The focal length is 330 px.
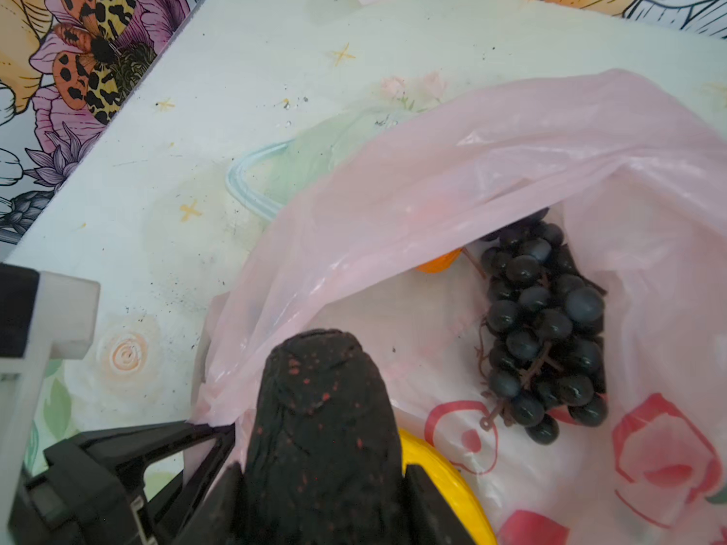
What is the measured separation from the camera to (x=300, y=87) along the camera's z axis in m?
0.343

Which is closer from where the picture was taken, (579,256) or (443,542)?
(443,542)

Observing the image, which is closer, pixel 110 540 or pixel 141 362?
pixel 110 540

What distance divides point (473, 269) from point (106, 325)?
31.4cm

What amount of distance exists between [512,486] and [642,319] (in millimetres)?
122

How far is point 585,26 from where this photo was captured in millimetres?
349

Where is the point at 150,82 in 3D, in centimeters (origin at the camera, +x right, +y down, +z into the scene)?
(-24.2, -20.0, 35.8)

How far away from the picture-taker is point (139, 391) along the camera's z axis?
0.240 m

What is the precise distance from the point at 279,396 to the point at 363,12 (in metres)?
0.412

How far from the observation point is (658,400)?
0.572 ft

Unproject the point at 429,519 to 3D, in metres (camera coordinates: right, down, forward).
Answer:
(0.014, 0.051, 0.070)

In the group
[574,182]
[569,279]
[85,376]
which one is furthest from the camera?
[85,376]

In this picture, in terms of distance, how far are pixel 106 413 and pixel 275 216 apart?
20.7 cm

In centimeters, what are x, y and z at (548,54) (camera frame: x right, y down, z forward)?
(16.6, -18.6, 33.9)

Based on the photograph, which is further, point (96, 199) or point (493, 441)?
point (96, 199)

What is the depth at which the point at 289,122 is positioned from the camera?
1.077ft

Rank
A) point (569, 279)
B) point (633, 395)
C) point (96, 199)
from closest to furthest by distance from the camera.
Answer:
1. point (633, 395)
2. point (569, 279)
3. point (96, 199)

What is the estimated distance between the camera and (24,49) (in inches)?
12.04

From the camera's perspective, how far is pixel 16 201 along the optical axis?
33.3cm

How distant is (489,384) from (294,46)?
0.365 metres

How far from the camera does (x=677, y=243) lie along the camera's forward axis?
0.166m

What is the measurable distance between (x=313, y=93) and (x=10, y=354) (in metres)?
0.319

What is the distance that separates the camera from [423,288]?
10.40 inches
